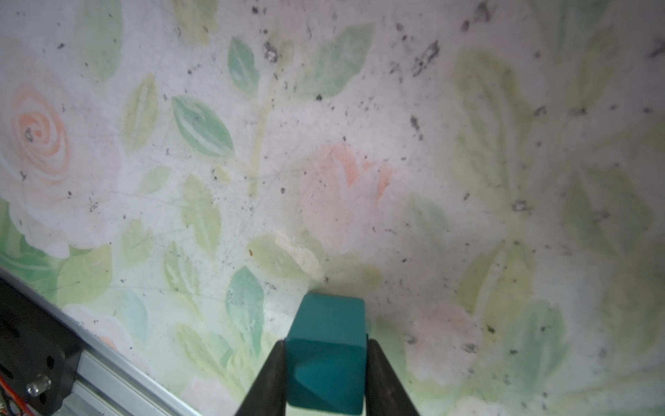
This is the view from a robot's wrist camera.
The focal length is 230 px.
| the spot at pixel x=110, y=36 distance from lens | 111 mm |
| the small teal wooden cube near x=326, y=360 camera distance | 84 mm |
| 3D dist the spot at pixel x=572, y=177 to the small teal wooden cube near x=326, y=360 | 109 mm |
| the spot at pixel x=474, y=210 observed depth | 94 mm |
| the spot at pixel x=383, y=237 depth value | 103 mm |
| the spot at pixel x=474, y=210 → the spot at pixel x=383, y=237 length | 37 mm |
